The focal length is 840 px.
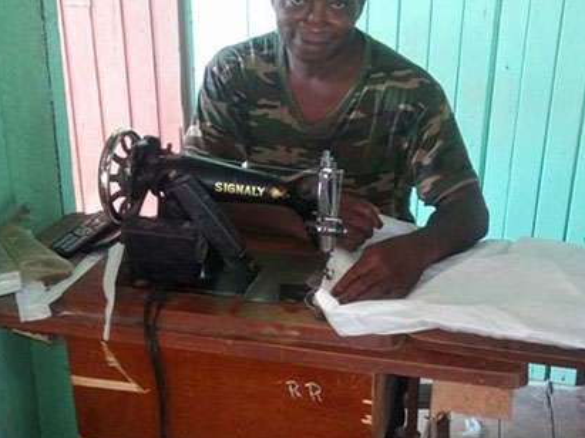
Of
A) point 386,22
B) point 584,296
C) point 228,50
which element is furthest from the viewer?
point 386,22

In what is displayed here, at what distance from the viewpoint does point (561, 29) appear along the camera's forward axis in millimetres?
2249

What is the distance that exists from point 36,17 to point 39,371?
0.71 m

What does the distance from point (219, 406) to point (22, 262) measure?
1.29ft

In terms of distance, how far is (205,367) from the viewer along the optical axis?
1278 millimetres

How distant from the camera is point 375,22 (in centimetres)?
236

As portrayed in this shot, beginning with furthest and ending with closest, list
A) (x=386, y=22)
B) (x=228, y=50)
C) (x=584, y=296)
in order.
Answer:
(x=386, y=22)
(x=228, y=50)
(x=584, y=296)

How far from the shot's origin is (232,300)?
4.15ft

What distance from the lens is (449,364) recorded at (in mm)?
1116

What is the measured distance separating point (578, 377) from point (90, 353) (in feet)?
6.08

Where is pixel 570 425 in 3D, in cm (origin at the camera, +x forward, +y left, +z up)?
(247, -83, -62)

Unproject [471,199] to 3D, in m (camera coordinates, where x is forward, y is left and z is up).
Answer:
(1.51, -0.32, 0.03)

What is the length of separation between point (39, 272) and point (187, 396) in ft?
0.99

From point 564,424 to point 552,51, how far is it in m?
1.09

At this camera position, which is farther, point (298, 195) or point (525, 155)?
point (525, 155)

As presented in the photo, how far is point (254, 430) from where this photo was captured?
51.7 inches

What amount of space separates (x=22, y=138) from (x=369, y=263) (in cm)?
75

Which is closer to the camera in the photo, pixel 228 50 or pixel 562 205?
pixel 228 50

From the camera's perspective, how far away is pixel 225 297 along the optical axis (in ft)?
4.18

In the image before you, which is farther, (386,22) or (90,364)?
(386,22)

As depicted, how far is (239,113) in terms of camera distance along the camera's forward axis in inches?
66.4

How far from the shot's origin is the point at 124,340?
1.26m

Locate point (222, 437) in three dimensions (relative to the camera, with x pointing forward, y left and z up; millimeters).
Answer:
(1332, 110, -345)
